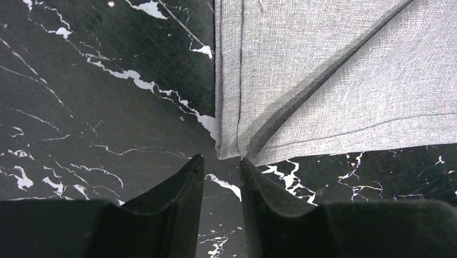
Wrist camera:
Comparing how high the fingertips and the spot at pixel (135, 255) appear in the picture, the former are higher.
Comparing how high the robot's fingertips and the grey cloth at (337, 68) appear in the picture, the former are lower.
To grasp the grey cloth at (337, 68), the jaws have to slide right.
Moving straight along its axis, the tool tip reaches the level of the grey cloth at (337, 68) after 5 cm.
